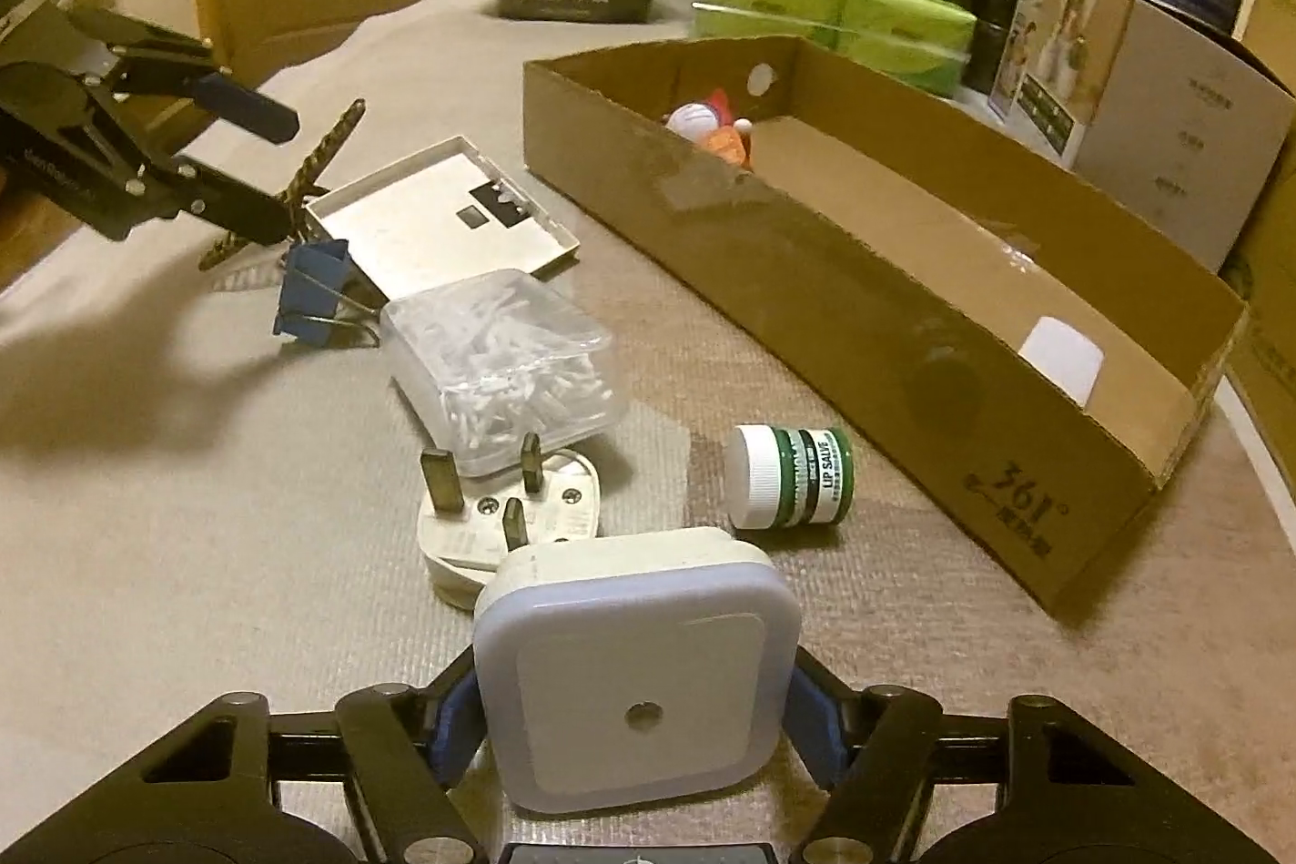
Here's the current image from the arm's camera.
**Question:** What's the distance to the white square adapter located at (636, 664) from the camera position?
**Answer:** 10.8 cm or so.

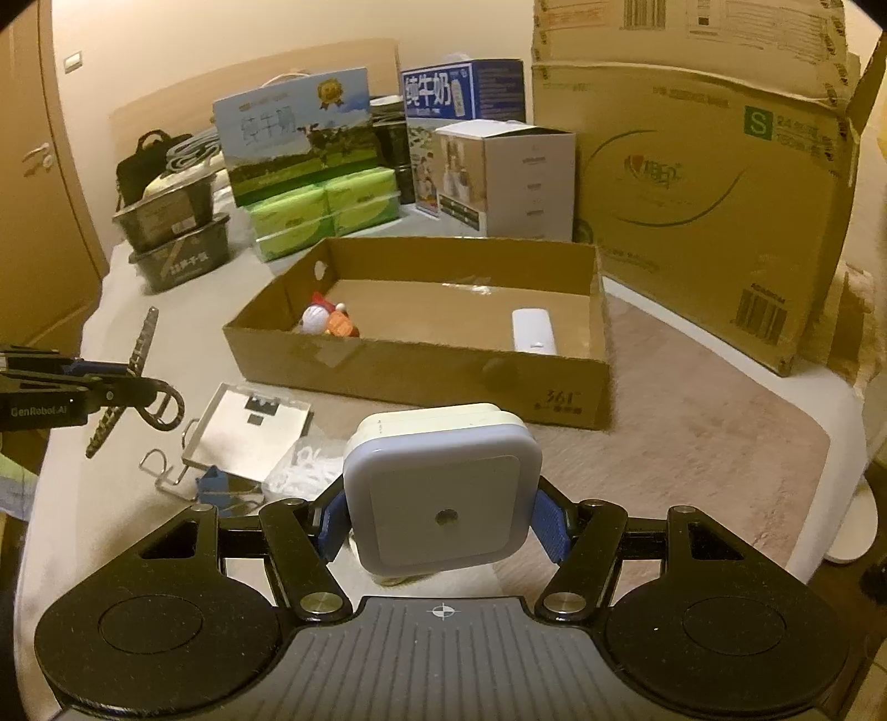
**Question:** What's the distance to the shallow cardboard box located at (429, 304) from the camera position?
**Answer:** 45.8 cm or so.

